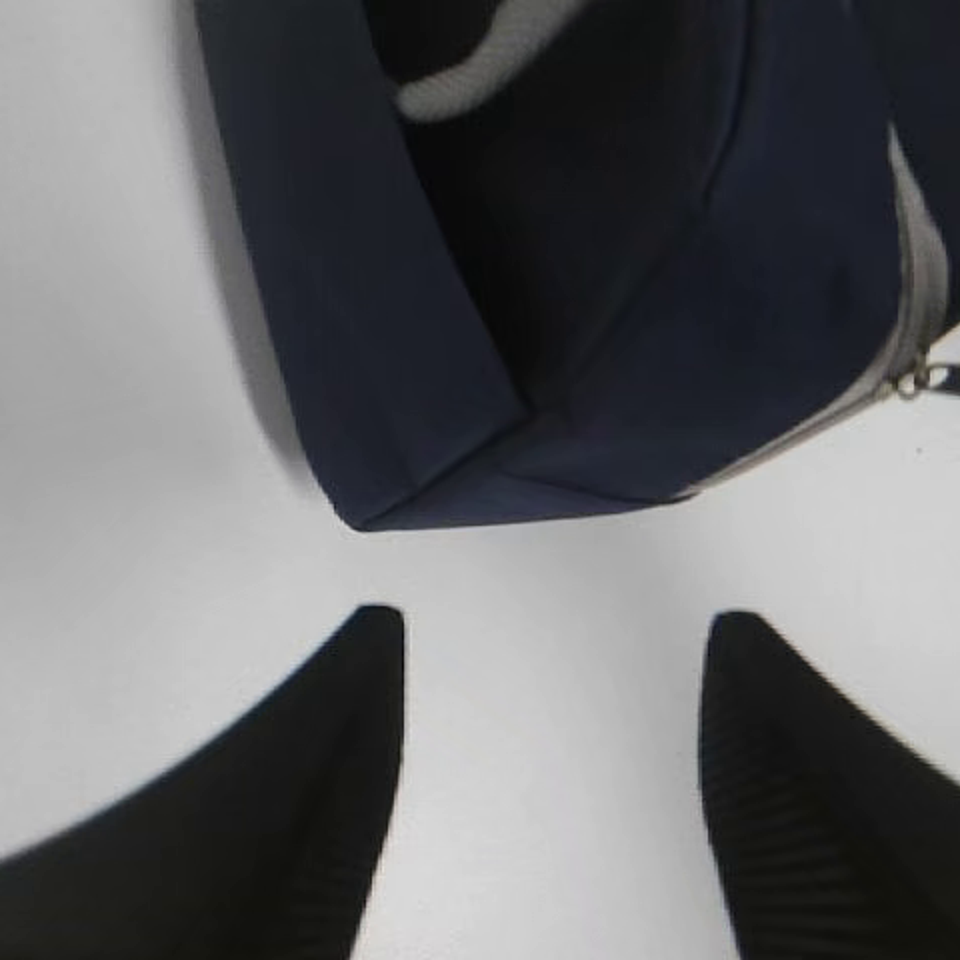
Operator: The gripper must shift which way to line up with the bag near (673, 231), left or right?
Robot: Right
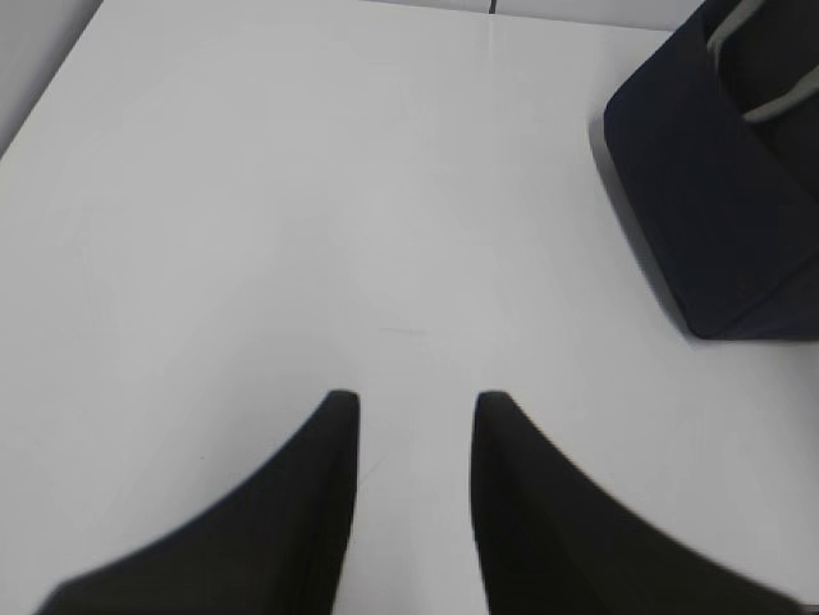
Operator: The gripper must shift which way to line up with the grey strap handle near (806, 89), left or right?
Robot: Right
